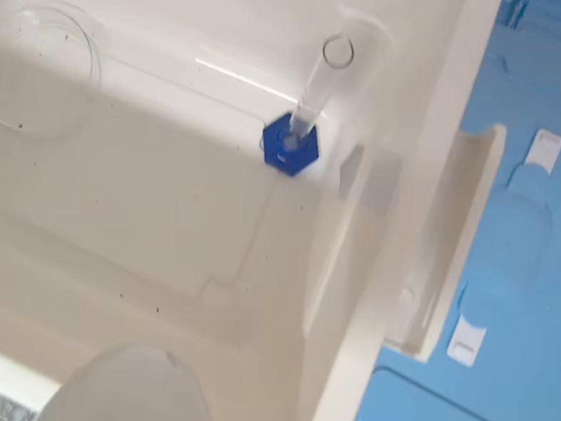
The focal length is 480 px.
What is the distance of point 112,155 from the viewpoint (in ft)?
1.132

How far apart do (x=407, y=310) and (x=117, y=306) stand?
21.3 cm

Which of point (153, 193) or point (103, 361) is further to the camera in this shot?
point (153, 193)

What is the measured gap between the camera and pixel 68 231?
0.333 m

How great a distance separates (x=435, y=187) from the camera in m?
0.186

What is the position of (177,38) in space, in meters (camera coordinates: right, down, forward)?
(-0.077, -0.117, 0.345)

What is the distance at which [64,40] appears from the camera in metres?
0.355

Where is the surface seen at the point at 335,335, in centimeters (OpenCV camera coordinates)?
(1.9, 4.4, 18.3)

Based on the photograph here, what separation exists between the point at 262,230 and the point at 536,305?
0.632 feet

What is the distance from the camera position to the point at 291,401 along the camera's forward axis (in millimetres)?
194

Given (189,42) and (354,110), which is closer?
(354,110)

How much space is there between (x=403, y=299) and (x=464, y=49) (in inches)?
3.60

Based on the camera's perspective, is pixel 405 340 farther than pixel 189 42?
No

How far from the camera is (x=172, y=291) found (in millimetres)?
333

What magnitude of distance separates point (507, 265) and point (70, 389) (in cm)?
33.2

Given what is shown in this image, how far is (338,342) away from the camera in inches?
6.93

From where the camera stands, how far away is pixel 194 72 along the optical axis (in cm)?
35.8

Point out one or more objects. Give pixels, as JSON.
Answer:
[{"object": "flat clear round dish", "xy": [36, 69]}]
